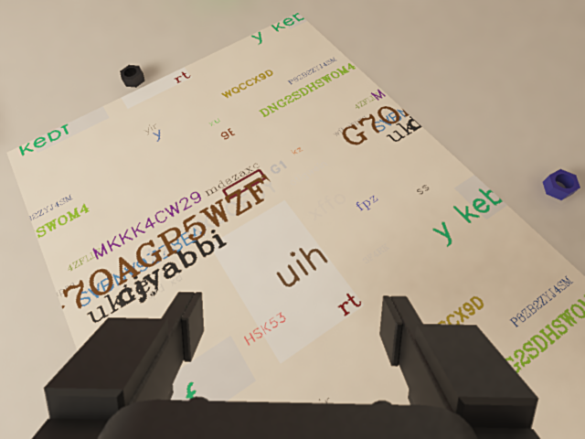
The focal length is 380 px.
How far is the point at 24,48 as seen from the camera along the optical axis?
269mm

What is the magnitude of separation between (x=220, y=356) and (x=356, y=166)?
118 mm

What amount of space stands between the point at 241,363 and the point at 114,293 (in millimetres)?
72

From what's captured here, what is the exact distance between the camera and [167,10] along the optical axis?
279 millimetres

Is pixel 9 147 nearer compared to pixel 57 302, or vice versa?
pixel 57 302

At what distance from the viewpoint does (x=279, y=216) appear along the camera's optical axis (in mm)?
195

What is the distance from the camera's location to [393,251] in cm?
18.2

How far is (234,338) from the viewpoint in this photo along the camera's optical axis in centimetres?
16.9

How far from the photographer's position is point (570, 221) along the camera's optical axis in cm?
18.4

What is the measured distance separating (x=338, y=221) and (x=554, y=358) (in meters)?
0.108

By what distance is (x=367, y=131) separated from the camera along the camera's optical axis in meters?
0.216

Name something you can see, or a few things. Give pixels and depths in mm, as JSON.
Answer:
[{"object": "nut", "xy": [563, 179], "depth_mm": 192}]

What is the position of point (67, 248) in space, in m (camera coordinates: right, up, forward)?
(-0.116, -0.015, 0.194)

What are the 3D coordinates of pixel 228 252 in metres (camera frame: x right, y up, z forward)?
(-0.032, -0.017, 0.188)

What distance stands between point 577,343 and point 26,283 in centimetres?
25.4

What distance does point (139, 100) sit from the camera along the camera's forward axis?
0.784 feet

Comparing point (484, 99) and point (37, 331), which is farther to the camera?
point (484, 99)
